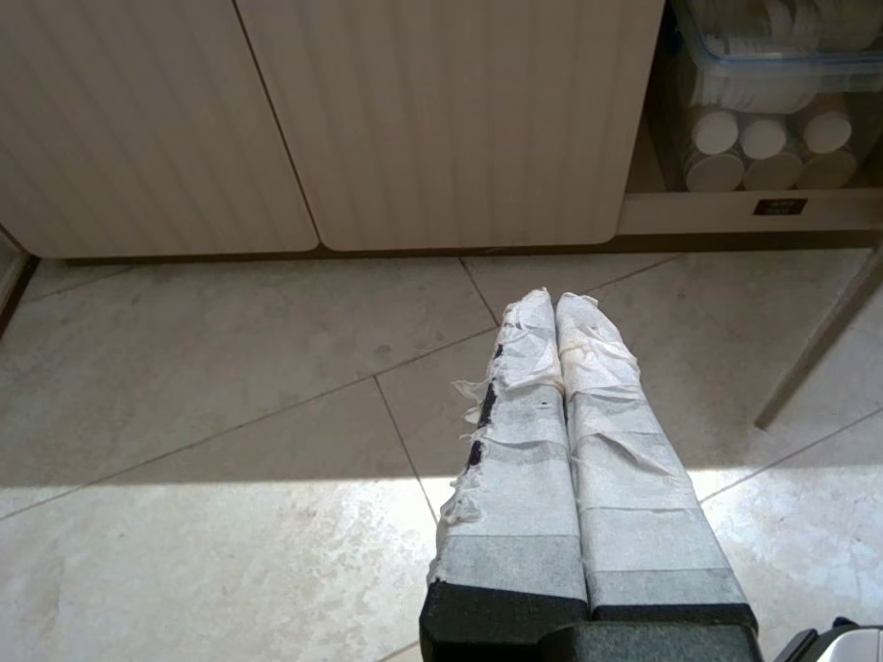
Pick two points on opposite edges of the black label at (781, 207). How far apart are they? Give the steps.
Physical size: about 7.2 cm
Edges: (755, 207), (804, 207)
Size in pixels = 804 - 755 = 49 px
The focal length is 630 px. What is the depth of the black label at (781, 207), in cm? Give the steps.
Distance = focal length * physical size / size in pixels = 630 * 7.2 / 49 = 92.6 cm
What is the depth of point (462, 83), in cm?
69.1
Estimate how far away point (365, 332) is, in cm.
91.2
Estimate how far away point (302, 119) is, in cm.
72.6
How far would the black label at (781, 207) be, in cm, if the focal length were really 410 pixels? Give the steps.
Distance = focal length * physical size / size in pixels = 410 * 7.2 / 49 = 60.2 cm
